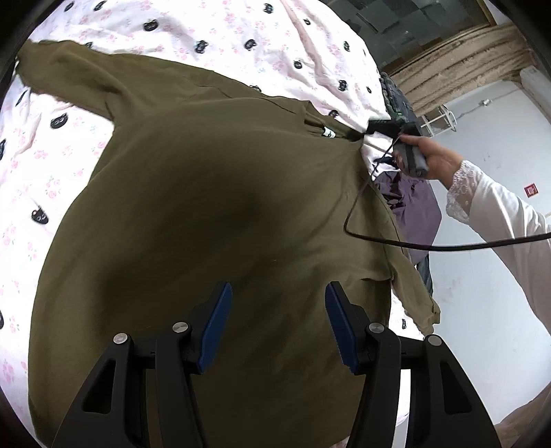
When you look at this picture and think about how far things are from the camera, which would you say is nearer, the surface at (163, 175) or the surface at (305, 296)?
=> the surface at (163, 175)
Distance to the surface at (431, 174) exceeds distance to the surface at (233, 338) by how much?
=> 85 millimeters
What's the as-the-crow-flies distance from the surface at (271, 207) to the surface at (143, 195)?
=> 169 millimeters
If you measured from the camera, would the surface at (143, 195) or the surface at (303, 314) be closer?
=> the surface at (143, 195)
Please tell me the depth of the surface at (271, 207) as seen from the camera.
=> 293 millimeters
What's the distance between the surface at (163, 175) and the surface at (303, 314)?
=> 252 millimeters
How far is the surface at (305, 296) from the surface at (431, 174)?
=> 307 millimeters
